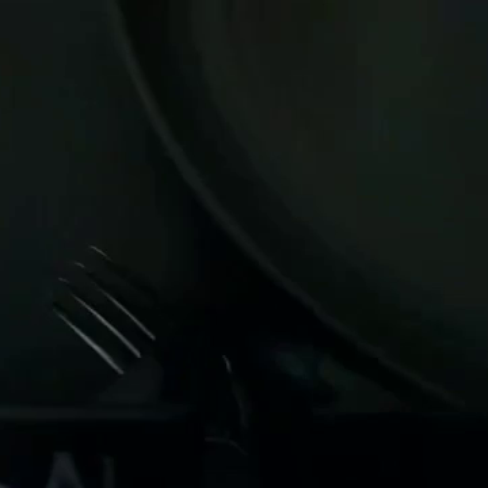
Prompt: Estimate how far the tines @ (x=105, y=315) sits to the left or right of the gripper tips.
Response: Approximately 3.2 centimetres left.

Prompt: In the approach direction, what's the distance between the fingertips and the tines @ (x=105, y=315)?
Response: 0.8 centimetres more.

